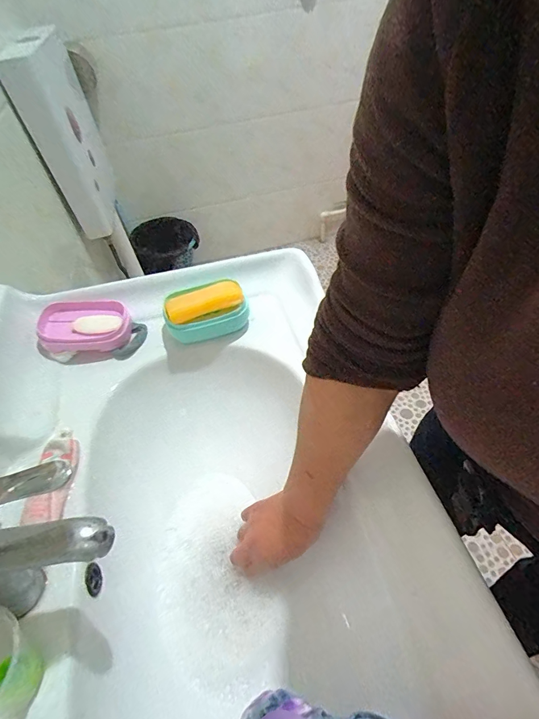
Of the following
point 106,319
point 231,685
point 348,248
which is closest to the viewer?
point 348,248

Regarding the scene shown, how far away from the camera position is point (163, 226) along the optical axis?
150.1 cm

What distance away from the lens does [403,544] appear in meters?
0.373

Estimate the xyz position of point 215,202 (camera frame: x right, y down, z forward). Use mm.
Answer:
(-260, -752, 1822)

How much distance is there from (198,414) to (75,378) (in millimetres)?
176

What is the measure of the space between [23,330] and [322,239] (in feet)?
5.360

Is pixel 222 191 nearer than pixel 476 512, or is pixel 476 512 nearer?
pixel 476 512

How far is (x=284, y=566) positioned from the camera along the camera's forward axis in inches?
17.07

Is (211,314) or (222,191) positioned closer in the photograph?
(211,314)

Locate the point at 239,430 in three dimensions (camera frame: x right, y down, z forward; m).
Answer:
(-0.045, 0.106, 0.564)

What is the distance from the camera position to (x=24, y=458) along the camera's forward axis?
43.2cm

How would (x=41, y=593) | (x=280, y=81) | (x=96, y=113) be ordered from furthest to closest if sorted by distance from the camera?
(x=280, y=81) > (x=96, y=113) > (x=41, y=593)

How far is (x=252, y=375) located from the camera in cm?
57.3

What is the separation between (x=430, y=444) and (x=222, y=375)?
30.0 centimetres

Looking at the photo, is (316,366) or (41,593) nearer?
(316,366)

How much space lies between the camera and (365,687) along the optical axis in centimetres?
32.7

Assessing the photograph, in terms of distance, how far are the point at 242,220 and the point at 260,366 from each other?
1.640 m

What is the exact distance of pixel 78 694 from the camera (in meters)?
0.321

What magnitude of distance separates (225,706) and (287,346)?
1.385 feet

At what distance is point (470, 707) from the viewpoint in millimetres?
283

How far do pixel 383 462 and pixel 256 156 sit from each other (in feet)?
5.577

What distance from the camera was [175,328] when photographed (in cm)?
52.6

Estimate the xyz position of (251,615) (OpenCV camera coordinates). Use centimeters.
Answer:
(-2.0, 28.5, 42.4)
